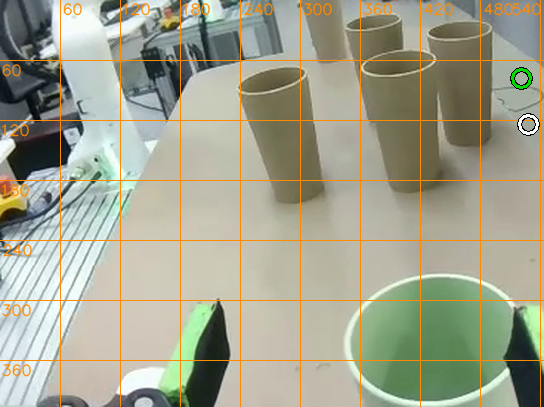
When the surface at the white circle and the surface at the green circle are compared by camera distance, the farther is the surface at the green circle.
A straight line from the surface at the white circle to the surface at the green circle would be 0.718 m long.
